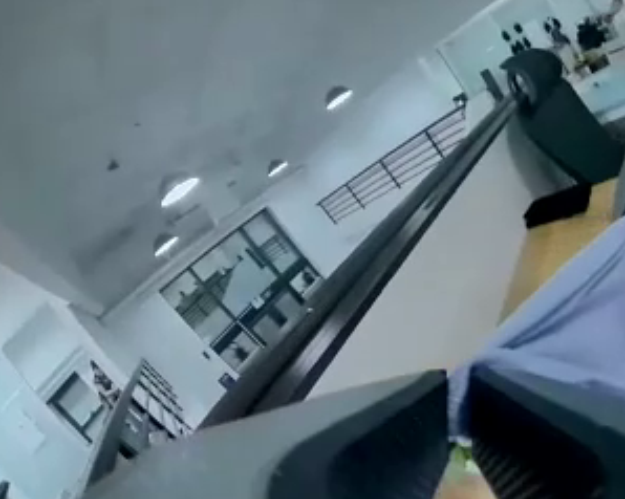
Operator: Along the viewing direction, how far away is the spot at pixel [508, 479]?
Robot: 3.1 in
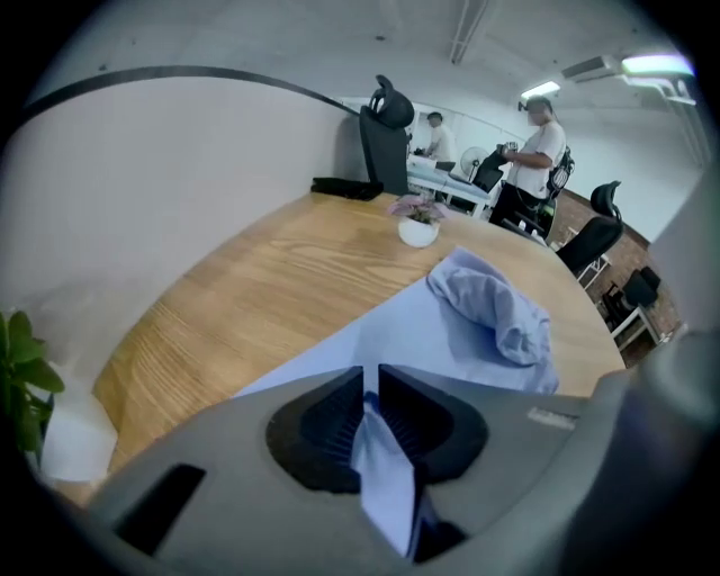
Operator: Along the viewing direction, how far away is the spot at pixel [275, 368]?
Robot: 4.3 in
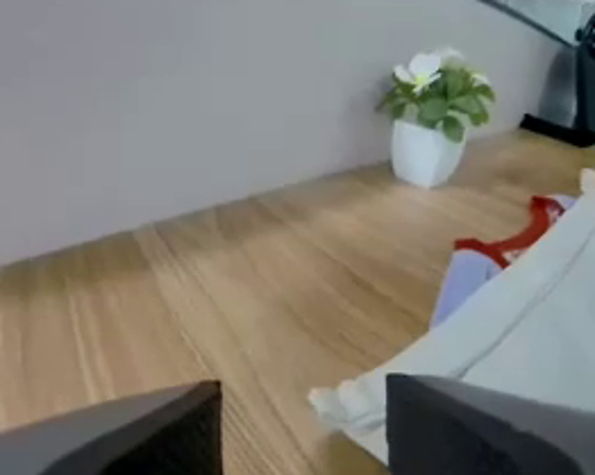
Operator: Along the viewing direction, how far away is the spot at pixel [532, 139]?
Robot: 25.0 in
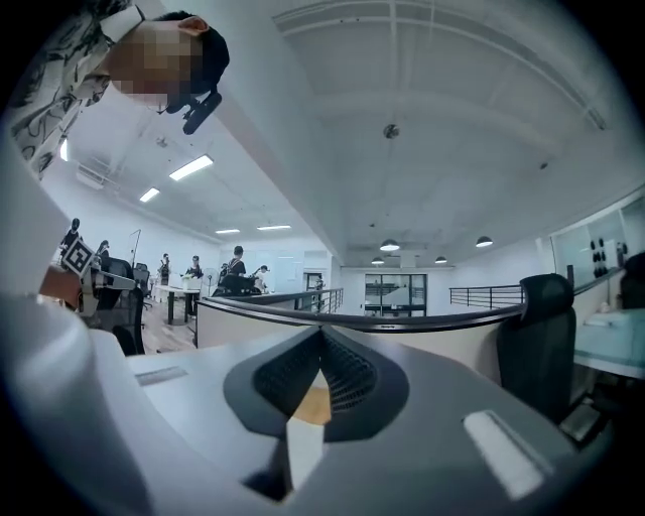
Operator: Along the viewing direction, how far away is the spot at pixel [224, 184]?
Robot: 145.8 in
